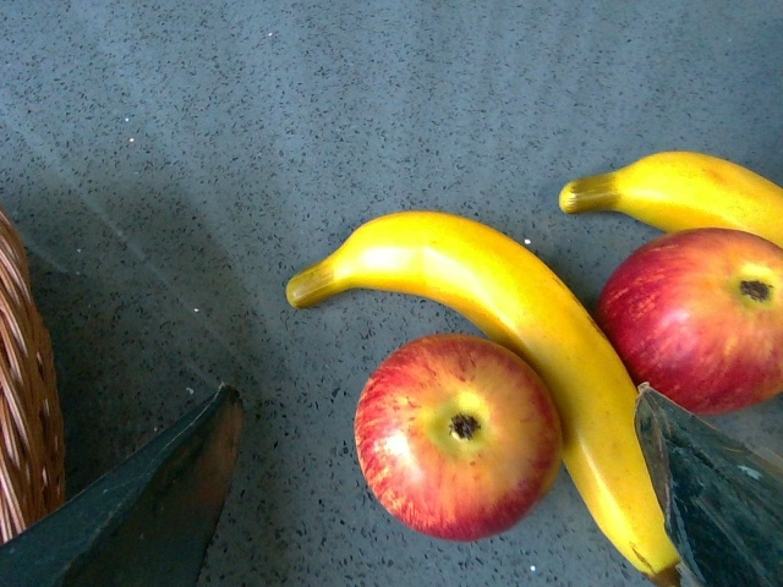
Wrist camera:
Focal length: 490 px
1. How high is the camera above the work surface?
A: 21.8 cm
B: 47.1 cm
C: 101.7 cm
A
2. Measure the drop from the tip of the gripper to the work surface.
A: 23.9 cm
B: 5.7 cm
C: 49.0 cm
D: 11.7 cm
D
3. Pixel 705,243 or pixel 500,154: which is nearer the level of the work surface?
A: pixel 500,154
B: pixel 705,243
A
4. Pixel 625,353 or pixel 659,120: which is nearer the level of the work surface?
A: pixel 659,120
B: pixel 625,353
A
